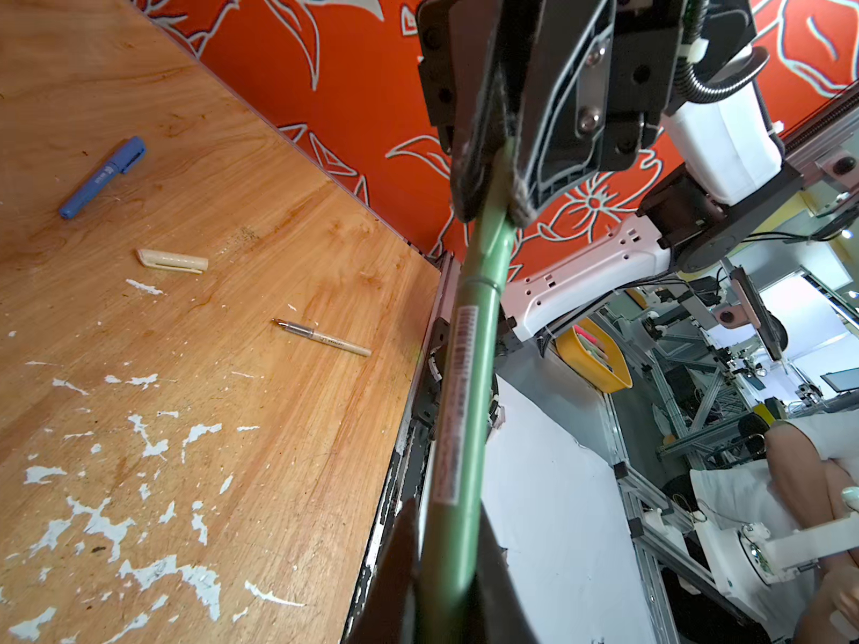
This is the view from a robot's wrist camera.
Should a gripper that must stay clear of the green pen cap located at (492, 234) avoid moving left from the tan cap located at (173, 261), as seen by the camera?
No.

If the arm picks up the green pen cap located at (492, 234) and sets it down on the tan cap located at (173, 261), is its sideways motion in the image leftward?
Yes.

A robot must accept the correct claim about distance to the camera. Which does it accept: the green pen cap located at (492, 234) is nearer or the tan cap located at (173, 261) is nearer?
The green pen cap is nearer.

